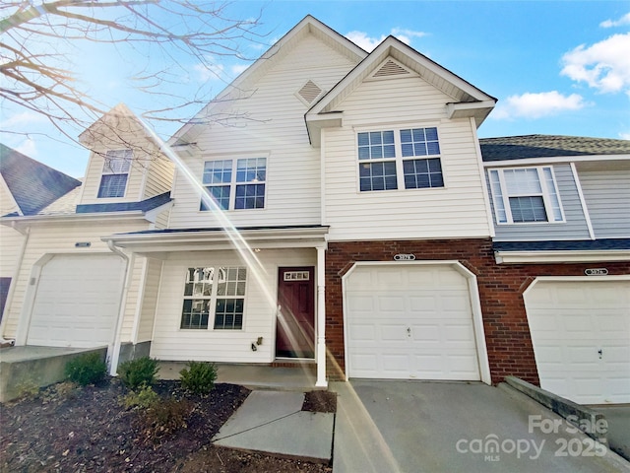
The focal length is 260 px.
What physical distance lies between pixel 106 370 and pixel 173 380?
1431 mm

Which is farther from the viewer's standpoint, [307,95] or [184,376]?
[307,95]

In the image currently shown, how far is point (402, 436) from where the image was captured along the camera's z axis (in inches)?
134

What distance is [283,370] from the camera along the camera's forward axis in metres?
5.88

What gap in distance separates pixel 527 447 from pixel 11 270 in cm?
1216

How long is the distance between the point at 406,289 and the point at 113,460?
525cm

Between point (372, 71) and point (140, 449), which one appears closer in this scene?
point (140, 449)

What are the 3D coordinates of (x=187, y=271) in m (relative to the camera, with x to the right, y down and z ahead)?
(-3.53, 0.97, 7.07)

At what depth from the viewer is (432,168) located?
5.99 m

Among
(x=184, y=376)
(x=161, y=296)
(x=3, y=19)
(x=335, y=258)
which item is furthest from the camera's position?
(x=161, y=296)

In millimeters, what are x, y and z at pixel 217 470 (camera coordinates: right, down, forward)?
(-1078, 2573, 2811)

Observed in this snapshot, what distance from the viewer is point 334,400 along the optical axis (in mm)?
4418

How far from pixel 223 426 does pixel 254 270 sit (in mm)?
3664

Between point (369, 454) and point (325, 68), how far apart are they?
9204mm

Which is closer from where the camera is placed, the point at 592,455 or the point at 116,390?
the point at 592,455

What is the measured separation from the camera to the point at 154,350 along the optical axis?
261 inches

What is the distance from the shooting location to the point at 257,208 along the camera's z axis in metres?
7.13

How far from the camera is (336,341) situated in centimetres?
523

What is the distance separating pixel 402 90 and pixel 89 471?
865 cm

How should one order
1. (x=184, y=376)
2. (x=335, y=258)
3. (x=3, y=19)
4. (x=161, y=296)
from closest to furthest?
1. (x=3, y=19)
2. (x=184, y=376)
3. (x=335, y=258)
4. (x=161, y=296)

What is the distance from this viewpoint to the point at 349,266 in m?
5.59

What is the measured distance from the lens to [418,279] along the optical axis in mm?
5574

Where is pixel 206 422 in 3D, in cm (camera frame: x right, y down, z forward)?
(-157, 268, 368)
